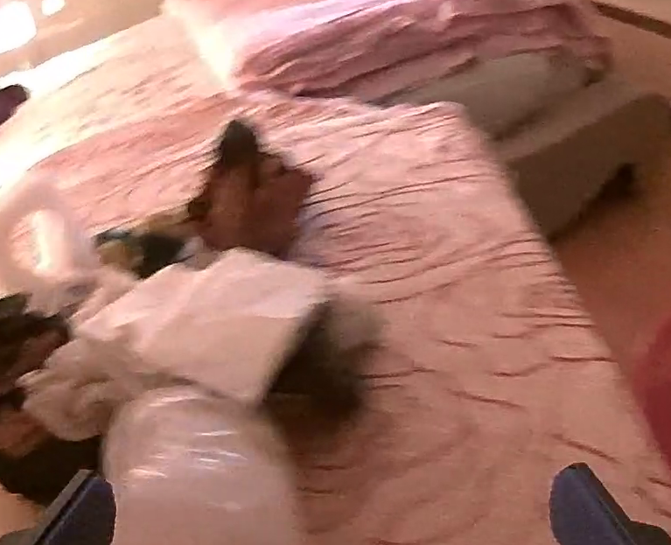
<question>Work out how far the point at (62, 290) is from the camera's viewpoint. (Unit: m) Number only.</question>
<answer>0.281</answer>
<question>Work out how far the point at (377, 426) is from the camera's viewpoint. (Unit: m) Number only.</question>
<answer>0.212</answer>
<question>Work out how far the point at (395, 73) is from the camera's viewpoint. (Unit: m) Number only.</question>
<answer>0.962</answer>
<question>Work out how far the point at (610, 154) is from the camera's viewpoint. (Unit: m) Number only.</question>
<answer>1.126</answer>
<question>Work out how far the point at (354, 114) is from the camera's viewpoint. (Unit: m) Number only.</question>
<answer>0.501</answer>
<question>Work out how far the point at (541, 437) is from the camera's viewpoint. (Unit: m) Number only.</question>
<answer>0.194</answer>
